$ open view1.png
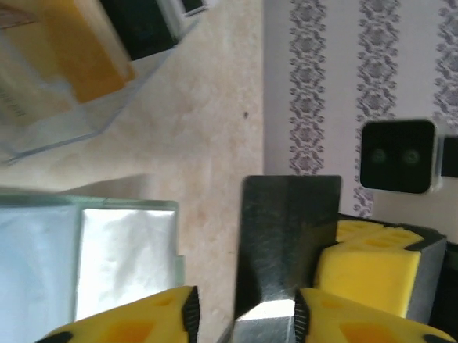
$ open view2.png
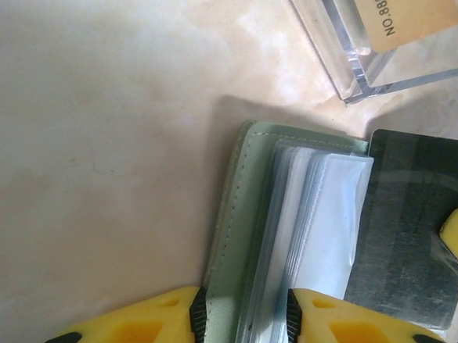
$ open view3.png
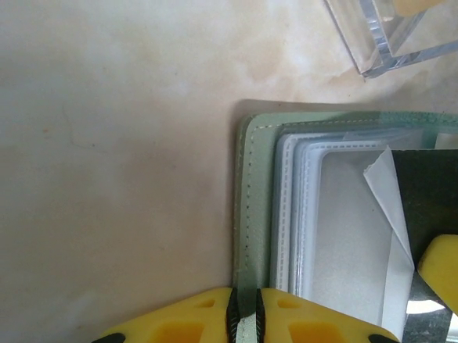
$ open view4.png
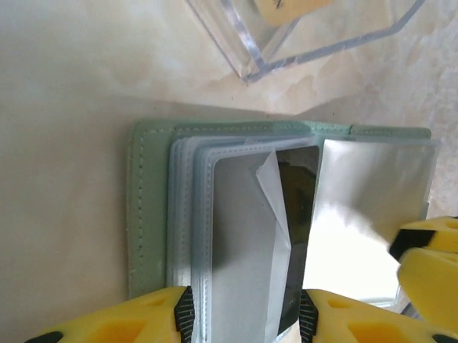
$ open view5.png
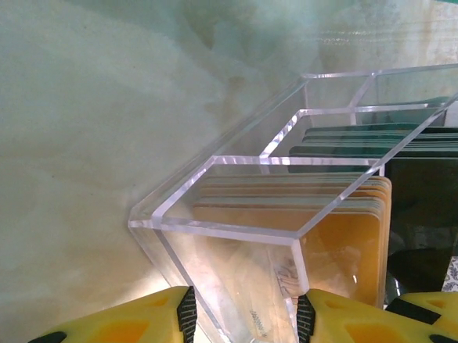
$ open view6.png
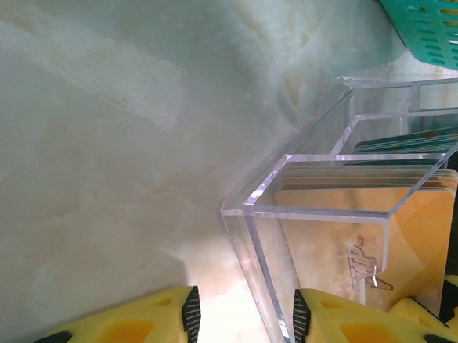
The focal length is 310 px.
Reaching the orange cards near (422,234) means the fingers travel 0.06 m right, 0.01 m up and 0.02 m forward.
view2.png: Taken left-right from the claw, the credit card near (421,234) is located 0.07 m right.
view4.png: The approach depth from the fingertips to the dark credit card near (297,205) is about 0.04 m.
